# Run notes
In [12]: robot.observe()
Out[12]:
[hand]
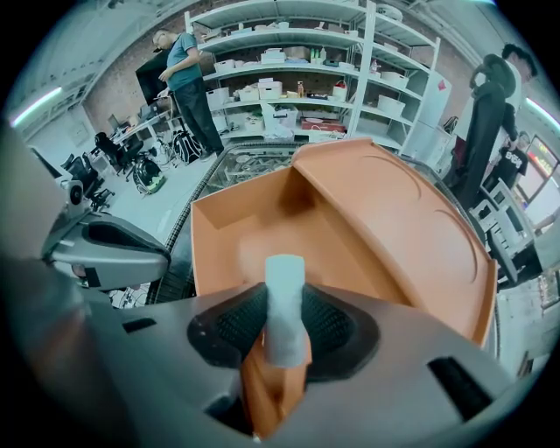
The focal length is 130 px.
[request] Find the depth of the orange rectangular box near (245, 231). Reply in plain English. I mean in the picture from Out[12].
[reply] It's about 164 millimeters away.
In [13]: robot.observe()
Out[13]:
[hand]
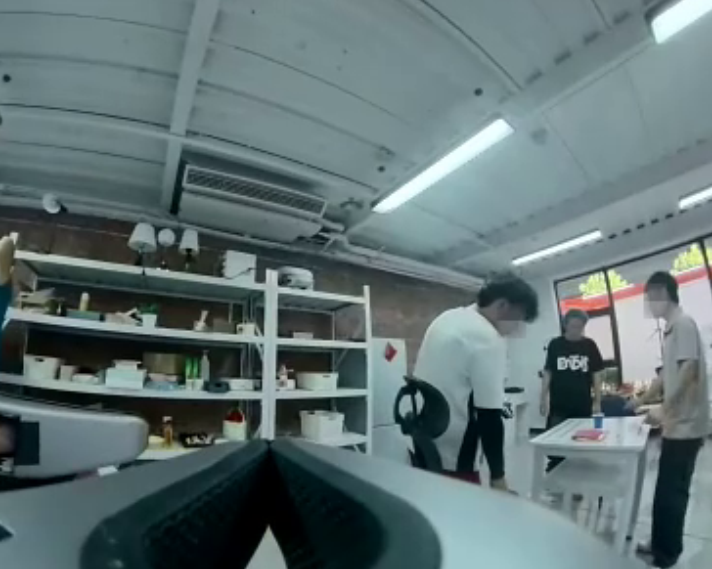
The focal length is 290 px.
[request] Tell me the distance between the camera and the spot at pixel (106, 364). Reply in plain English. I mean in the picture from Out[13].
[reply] About 1801 millimeters from the camera.
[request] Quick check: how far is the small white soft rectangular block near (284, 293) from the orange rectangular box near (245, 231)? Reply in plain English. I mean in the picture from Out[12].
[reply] 95 millimeters or so.
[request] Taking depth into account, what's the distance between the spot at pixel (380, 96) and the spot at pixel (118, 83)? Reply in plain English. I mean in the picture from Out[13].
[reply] Roughly 1735 millimeters.
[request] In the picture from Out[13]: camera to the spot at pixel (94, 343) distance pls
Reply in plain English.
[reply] The camera is 1778 millimeters from the spot at pixel (94, 343).
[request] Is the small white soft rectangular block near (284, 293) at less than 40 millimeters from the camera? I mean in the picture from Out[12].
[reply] No
